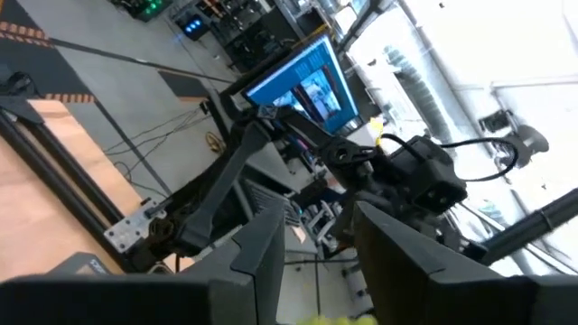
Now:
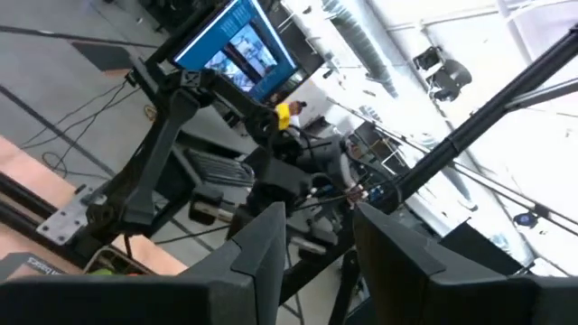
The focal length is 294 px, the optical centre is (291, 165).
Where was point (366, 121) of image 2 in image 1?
hidden
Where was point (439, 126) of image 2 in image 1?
[502, 195]
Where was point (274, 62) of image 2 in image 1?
[338, 107]
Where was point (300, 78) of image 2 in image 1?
[354, 126]
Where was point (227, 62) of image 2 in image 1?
[294, 102]
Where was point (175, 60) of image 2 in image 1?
[248, 95]
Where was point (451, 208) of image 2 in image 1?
hidden
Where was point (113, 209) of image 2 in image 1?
[173, 226]
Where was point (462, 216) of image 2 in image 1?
hidden
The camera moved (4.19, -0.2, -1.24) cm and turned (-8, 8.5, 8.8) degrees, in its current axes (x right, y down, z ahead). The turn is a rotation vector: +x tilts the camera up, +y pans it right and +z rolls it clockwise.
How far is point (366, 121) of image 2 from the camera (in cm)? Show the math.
Match in image 1: hidden, so can't triangulate
Depth ≈ 463.6 cm
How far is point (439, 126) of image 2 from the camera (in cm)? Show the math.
Match in image 1: (502, 195)
Lens distortion: small
Corrected for the turn = (502, 195) rotated by (8, -8.5, -8.8) degrees = (441, 126)
Parallax in x = 441 − 439 = 2 px, too small to triangulate
Depth ≈ 406.0 cm
